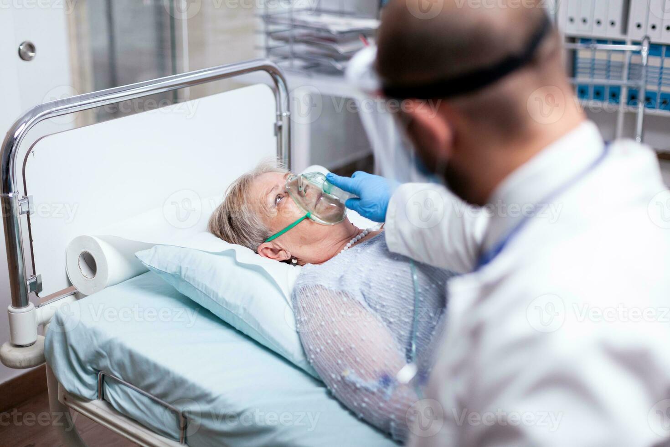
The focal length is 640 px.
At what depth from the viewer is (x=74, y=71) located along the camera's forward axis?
256 cm

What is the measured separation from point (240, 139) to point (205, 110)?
0.19m

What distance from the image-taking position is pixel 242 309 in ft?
4.68

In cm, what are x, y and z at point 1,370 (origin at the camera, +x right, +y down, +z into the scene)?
(-105, 46, 203)

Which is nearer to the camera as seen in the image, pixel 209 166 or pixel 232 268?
pixel 232 268

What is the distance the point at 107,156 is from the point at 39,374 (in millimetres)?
941

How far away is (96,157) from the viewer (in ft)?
5.37

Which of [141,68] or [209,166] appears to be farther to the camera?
[141,68]

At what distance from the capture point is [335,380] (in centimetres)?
125

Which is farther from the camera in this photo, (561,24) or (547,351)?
(561,24)

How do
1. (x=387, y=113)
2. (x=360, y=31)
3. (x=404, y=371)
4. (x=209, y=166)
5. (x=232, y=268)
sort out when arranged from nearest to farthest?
(x=387, y=113)
(x=404, y=371)
(x=232, y=268)
(x=209, y=166)
(x=360, y=31)

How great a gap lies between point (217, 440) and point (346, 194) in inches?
26.5

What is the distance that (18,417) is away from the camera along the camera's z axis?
2.04 m

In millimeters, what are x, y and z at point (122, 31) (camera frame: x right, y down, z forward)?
(-922, -833, 2797)

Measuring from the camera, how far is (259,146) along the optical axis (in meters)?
2.17

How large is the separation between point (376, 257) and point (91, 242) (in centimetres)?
70

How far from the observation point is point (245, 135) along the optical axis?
2.11 meters

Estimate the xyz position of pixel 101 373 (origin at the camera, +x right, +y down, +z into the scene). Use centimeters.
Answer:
(-53, 34, 145)

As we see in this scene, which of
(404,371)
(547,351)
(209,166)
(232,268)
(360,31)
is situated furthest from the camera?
(360,31)

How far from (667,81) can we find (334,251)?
6.43ft

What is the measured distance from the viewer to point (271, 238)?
1672 millimetres

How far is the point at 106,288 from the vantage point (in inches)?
63.8

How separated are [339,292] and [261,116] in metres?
0.99
